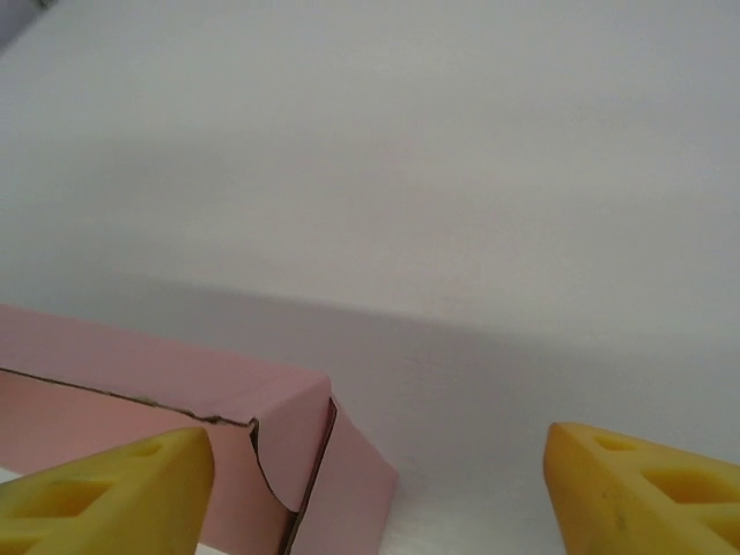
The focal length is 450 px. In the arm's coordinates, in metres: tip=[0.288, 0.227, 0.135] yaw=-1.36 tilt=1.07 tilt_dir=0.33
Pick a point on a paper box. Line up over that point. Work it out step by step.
Paper box: pixel (304, 488)
Going straight down, the gripper lands at: (434, 516)
Offset right in the image ~ -0.024 m
Offset up in the image ~ -0.003 m
Image right, in the arm's axes = (cos(yaw), sin(yaw)) = (cos(-1.36), sin(-1.36)) = (0.209, -0.978)
Image up, in the arm's axes = (-sin(yaw), cos(yaw)) = (0.978, 0.209)
Move = offset right * image right + offset up * image up = -0.024 * (0.209, -0.978) + (-0.003) * (0.978, 0.209) = (-0.008, 0.023) m
New position = tip + move = (0.288, 0.227) + (-0.008, 0.023) = (0.280, 0.250) m
Length of the move = sqrt((-0.008)**2 + 0.023**2) = 0.024 m
Lined up before moving (within 0.02 m)? 0.024 >= 0.02, so no
